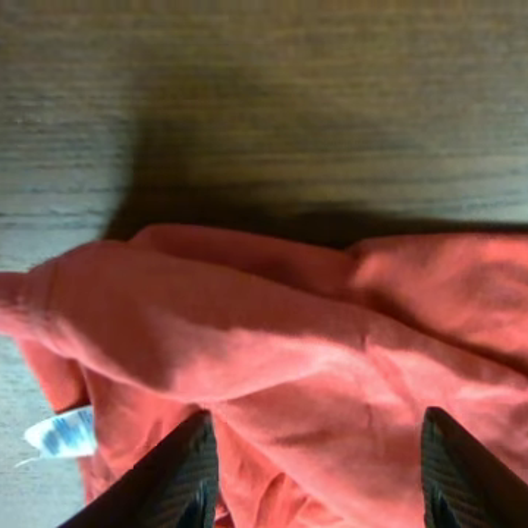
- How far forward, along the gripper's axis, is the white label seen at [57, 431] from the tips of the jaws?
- 6.1 cm
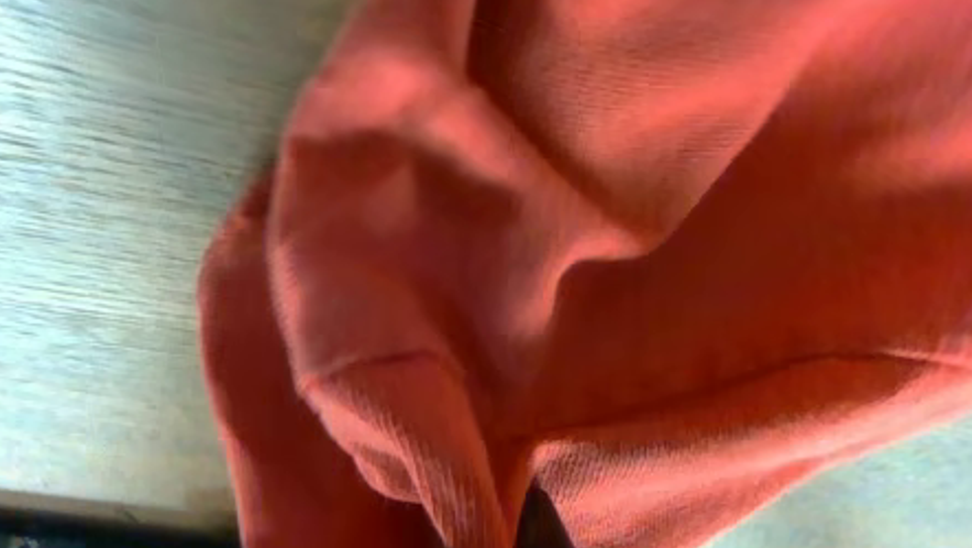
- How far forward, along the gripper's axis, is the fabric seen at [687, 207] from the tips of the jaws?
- 7.0 cm
